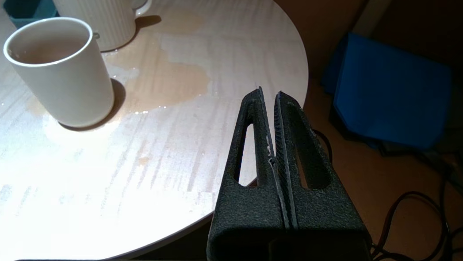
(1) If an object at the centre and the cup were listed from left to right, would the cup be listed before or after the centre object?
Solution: before
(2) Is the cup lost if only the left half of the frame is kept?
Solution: no
